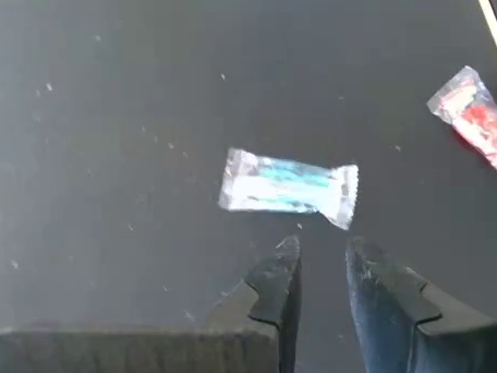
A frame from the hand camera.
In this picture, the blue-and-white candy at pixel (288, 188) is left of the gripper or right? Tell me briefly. Left, I think.
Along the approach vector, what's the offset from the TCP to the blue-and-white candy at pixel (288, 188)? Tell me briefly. It's 107 millimetres.
